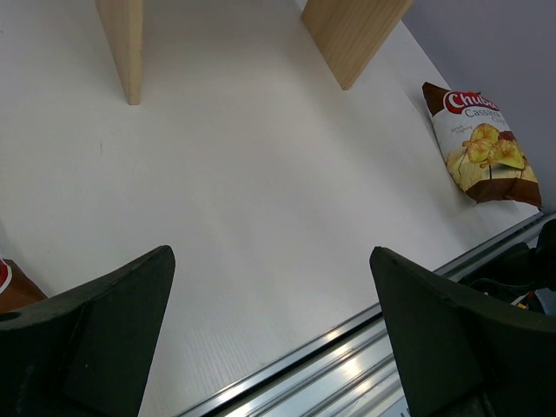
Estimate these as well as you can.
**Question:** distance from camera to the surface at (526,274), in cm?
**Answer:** 51.8

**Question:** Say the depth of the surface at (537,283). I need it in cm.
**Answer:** 50.8

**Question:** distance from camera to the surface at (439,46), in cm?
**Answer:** 86.4

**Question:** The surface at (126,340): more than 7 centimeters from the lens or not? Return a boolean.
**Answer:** True

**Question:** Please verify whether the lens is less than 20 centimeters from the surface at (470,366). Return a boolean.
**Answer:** True

